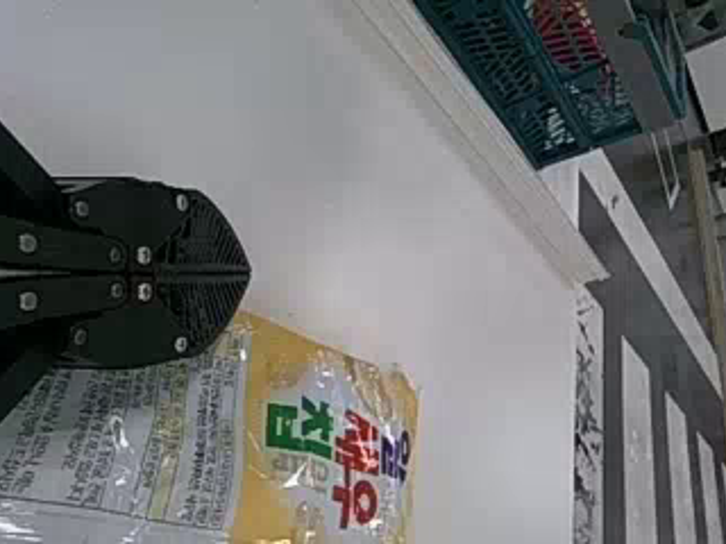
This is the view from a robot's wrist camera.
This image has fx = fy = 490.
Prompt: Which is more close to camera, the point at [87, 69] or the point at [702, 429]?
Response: The point at [87, 69].

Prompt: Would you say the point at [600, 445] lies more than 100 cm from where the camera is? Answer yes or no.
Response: Yes

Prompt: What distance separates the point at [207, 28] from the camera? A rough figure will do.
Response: Depth: 27 cm.

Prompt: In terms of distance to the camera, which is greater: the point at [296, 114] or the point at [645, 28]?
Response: I think the point at [645, 28].

